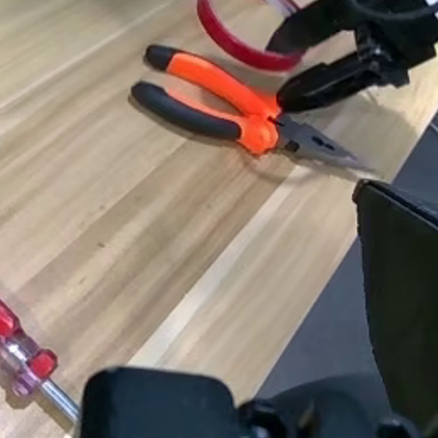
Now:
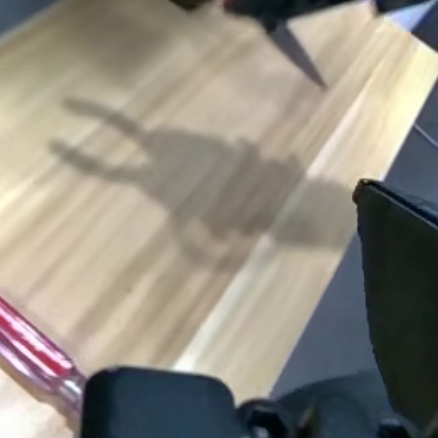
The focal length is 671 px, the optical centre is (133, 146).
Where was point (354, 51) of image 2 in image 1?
hidden
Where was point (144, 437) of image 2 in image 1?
on the gripper
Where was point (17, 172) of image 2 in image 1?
out of view
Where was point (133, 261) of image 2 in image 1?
[110, 213]
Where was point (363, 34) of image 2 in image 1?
out of view
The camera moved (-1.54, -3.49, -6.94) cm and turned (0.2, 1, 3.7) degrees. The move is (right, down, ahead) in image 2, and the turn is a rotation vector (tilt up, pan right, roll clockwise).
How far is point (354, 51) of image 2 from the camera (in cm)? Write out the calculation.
In image 1: hidden, so can't triangulate
Depth by eye ≈ 64.4 cm
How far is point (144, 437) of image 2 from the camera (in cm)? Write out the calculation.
In image 1: it moves with the camera, so can't triangulate
Depth by eye ≈ 5.9 cm
